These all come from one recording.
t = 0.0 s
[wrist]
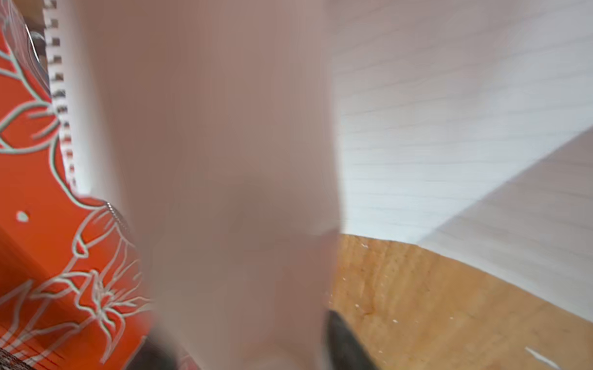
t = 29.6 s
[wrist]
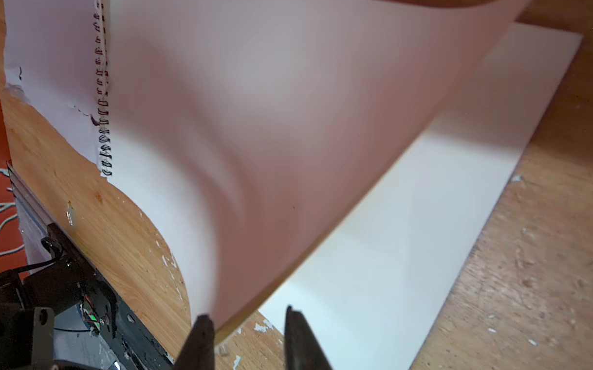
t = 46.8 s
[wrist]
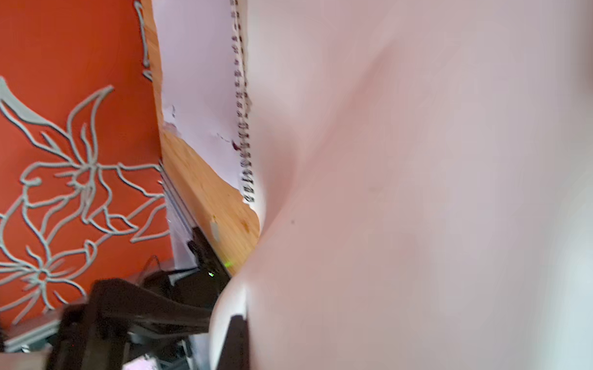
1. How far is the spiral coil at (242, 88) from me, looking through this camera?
28 cm
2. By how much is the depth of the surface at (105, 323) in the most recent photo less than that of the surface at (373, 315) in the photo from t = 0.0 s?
5 cm
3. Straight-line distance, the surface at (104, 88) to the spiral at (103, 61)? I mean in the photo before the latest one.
2 cm
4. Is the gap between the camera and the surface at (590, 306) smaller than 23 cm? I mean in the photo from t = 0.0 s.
yes
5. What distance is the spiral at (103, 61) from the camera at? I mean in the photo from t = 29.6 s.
26 cm
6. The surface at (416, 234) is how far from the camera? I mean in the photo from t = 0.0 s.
16 cm
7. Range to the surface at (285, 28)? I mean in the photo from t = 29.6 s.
16 cm
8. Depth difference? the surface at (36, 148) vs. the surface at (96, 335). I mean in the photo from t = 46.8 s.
34 cm
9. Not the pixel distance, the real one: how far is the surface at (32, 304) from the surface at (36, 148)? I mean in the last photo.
34 cm
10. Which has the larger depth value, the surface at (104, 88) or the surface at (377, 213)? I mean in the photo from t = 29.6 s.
the surface at (104, 88)
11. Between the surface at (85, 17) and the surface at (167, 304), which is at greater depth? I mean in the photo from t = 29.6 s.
the surface at (167, 304)
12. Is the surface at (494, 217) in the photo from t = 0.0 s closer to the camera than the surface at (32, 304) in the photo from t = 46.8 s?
yes
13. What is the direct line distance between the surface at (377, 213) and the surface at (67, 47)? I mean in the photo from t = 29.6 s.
33 cm
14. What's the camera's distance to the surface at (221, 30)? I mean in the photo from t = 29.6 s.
18 cm
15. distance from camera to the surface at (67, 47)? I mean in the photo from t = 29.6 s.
29 cm
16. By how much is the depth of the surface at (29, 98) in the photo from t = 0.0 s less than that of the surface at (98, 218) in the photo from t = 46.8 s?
25 cm
